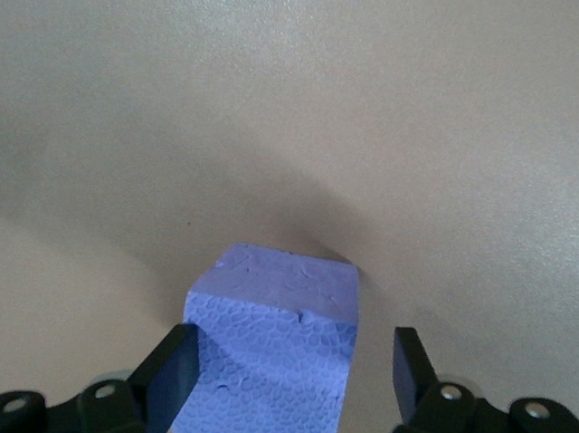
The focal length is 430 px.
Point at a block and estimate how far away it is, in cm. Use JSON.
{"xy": [273, 311], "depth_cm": 14.4}
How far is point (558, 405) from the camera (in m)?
0.103
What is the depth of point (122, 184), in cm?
20.5
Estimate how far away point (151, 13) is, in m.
0.191
